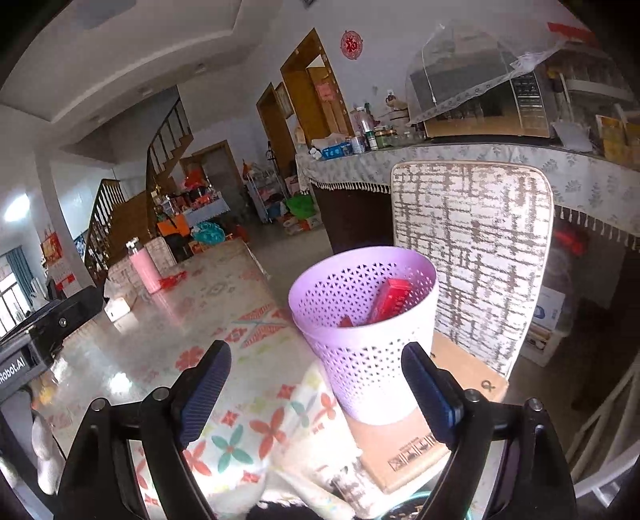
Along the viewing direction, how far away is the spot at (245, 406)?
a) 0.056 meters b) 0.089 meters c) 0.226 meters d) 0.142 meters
c
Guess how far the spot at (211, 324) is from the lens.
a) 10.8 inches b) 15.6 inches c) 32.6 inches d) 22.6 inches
b
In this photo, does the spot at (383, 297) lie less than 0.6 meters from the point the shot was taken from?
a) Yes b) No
a
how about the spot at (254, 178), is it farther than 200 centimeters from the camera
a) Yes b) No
a
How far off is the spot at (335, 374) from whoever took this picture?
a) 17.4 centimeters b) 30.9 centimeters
b
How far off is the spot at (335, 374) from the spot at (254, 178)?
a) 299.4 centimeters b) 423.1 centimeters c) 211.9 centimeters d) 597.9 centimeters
b
